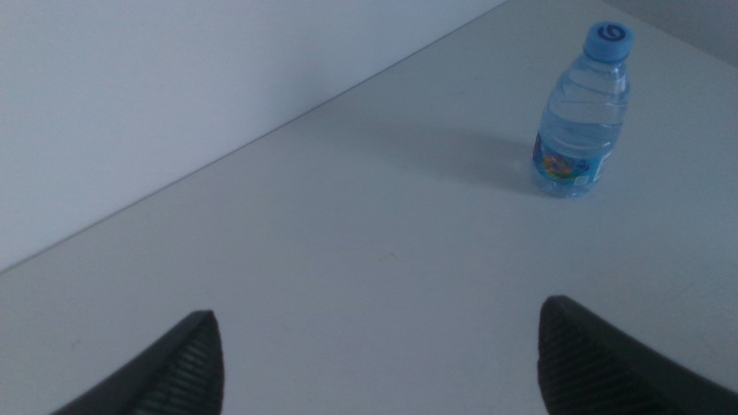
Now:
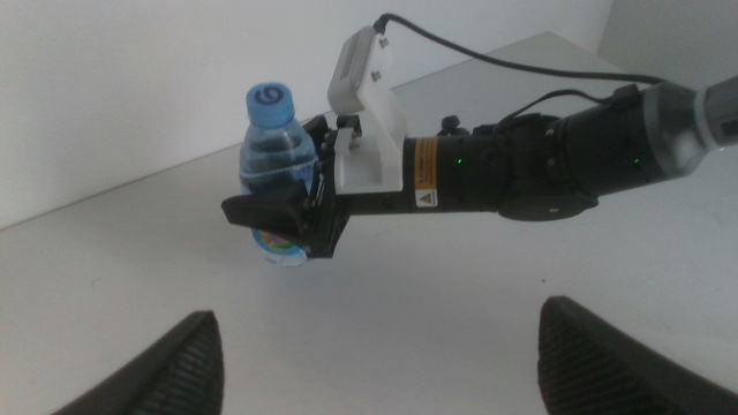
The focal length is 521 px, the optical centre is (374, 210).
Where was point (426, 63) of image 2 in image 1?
[422, 39]
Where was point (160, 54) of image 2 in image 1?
[115, 77]
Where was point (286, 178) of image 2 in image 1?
moved
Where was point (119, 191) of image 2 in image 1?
[94, 228]
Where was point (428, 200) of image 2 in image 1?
moved
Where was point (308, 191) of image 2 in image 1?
moved
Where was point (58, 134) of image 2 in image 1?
[12, 181]
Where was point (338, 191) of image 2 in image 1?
moved
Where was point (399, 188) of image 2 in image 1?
moved
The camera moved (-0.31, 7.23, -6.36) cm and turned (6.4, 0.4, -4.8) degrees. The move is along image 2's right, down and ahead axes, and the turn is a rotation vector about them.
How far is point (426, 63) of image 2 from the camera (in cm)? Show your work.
Same point in image 1: (422, 39)
Lens distortion: small
With the camera's turn undone = (422, 39) rotated by (-6.4, -0.4, 4.8) degrees = (428, 106)
Disparity in y = 106 - 63 = 43 px
Pixels from centre = 106 - 210 = -104 px
Depth = (focal length * move down - pixels from centre * move ahead) / disparity = (521 * 7.23 - (-104) * (-6.36)) / 43 = (3766.83 - 661.44) / 43 = 3105.39 / 43 = 72.2 cm
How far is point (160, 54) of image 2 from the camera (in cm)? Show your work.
Same point in image 1: (115, 77)
Lens distortion: small
With the camera's turn undone = (115, 77) rotated by (-6.4, -0.4, 4.8) degrees = (126, 116)
Disparity in y = 116 - 54 = 62 px
Pixels from centre = 116 - 210 = -94 px
Depth = (focal length * move down - pixels from centre * move ahead) / disparity = (521 * 7.23 - (-94) * (-6.36)) / 62 = (3766.83 - 597.84) / 62 = 3168.99 / 62 = 51.1 cm
